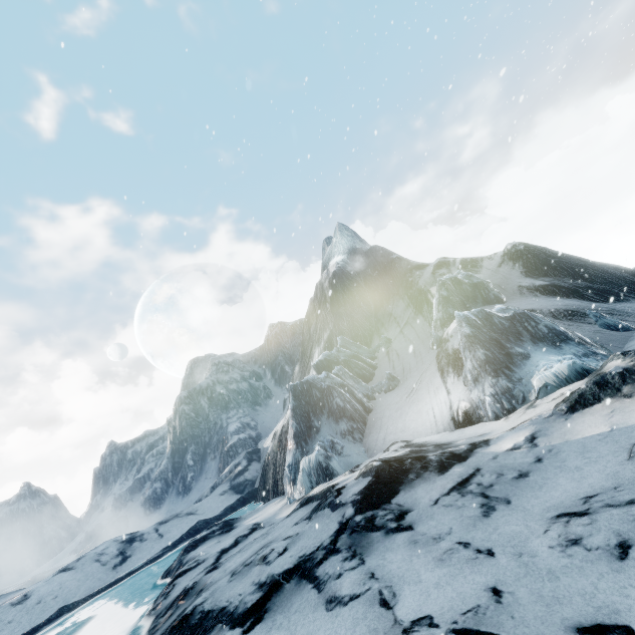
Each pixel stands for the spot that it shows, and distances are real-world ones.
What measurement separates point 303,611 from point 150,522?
6039cm

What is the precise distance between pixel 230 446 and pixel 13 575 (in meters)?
50.4

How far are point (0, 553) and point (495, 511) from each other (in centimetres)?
9449

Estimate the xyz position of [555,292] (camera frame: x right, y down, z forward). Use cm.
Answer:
(1836, -191, 2478)

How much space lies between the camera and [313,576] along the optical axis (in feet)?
26.1

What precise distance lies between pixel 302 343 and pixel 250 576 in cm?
4136

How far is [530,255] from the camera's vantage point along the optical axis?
29.4 metres

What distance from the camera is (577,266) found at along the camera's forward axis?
26.7m

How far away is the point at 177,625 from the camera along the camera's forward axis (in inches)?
355

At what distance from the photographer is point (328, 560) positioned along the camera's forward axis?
8247mm

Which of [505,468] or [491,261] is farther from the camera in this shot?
[491,261]

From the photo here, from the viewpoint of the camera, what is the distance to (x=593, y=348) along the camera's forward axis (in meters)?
16.0

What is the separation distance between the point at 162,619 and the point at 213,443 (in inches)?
2061

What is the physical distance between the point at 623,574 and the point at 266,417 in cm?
6191

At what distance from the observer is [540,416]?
11.2m

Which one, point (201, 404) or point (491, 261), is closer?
point (491, 261)

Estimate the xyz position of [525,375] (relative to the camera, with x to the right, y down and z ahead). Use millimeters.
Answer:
(10478, 2958, 16181)

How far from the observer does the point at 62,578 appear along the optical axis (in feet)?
92.1

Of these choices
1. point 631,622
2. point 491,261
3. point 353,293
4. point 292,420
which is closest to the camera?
point 631,622

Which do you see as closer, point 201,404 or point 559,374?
point 559,374

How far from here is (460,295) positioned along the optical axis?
27.8 metres

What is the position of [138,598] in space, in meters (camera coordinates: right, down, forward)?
(-10.03, 15.79, 17.98)

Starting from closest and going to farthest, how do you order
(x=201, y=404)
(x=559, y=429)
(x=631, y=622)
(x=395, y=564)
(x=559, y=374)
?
(x=631, y=622) → (x=395, y=564) → (x=559, y=429) → (x=559, y=374) → (x=201, y=404)
